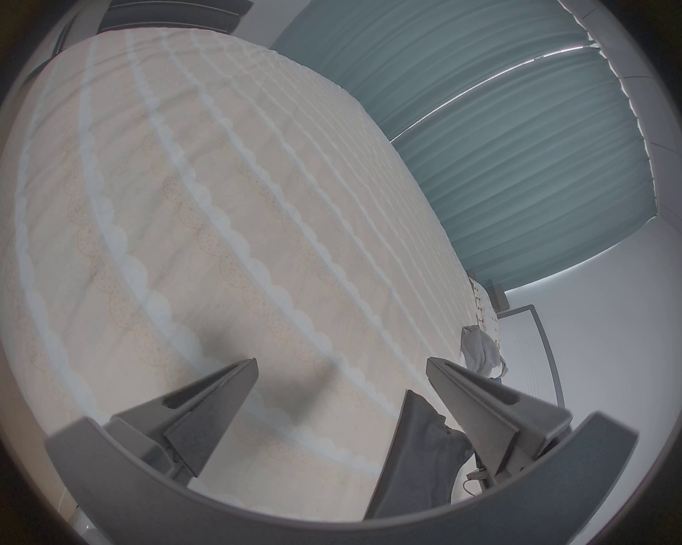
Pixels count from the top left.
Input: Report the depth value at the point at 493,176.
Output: ~104.0 cm
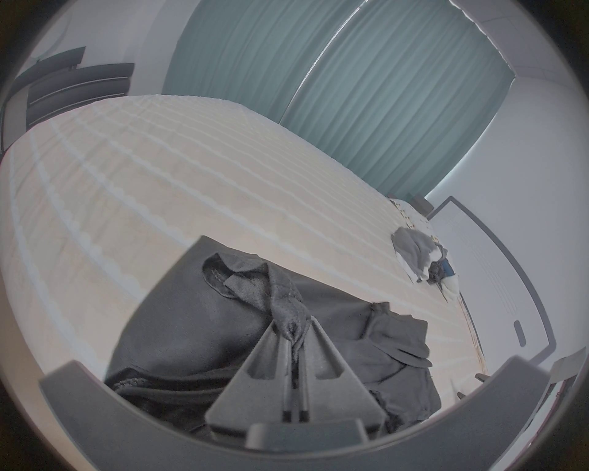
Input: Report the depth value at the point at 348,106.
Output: ~113.2 cm
